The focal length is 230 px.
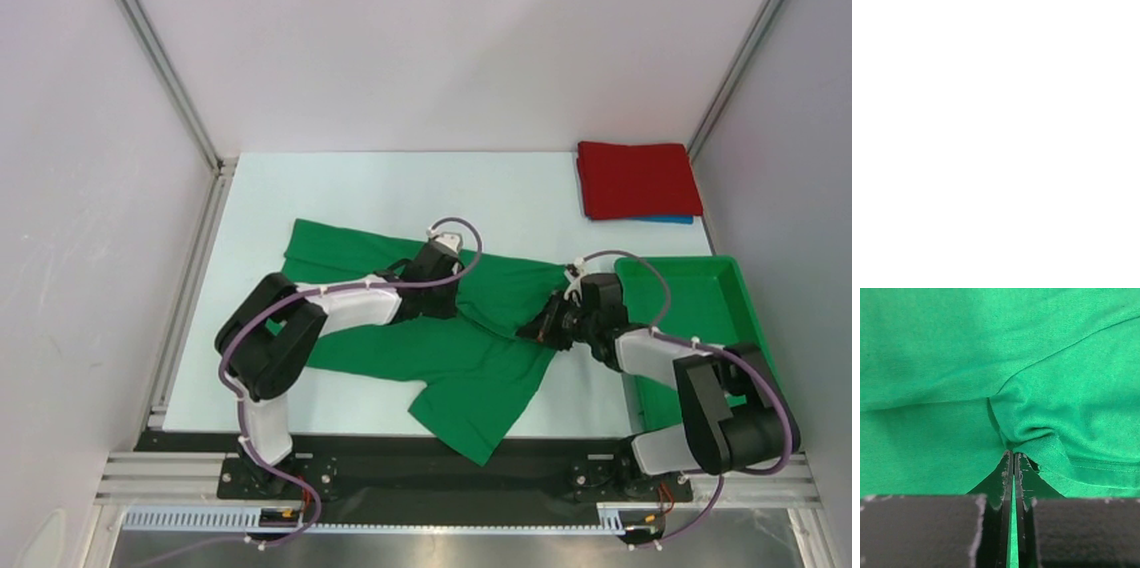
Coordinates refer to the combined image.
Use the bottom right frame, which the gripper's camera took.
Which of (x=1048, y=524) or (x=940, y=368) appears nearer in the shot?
(x=1048, y=524)

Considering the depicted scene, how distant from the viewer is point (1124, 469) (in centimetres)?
18.5

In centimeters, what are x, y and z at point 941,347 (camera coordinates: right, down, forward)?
(-3.6, -5.0, 14.5)

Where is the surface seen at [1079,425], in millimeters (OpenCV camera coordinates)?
(59, -2, 167)

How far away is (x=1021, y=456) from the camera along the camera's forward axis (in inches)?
5.16

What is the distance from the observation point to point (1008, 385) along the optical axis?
153mm

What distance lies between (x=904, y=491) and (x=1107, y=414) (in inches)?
6.05

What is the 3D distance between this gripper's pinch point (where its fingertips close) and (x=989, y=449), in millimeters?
18

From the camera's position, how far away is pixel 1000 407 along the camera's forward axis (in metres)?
0.155

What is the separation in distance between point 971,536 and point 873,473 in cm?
14.2

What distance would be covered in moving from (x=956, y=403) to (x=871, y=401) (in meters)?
0.050

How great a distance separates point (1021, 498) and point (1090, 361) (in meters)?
0.128

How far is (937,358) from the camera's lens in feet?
0.478

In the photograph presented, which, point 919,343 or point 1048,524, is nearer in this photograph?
point 1048,524

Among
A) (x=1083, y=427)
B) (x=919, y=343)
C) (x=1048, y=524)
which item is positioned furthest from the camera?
(x=1083, y=427)

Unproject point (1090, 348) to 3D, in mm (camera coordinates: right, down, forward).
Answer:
(66, -57, 161)

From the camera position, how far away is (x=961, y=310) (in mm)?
140

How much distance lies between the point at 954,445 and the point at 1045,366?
83mm

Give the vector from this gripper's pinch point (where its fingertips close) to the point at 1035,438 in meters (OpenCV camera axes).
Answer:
(0.017, -0.010, 0.013)

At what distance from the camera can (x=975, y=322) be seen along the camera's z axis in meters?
0.143

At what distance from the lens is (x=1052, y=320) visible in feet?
0.485

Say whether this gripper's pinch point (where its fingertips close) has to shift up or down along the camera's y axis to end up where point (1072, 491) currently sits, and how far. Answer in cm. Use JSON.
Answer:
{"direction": "down", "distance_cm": 3.4}

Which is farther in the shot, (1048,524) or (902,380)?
(902,380)

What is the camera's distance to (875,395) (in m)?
0.144

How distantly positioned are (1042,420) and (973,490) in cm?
8.6

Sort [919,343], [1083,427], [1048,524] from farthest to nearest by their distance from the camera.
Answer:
1. [1083,427]
2. [919,343]
3. [1048,524]

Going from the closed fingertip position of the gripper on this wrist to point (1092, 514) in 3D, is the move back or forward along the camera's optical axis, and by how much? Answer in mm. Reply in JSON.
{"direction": "back", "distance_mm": 116}
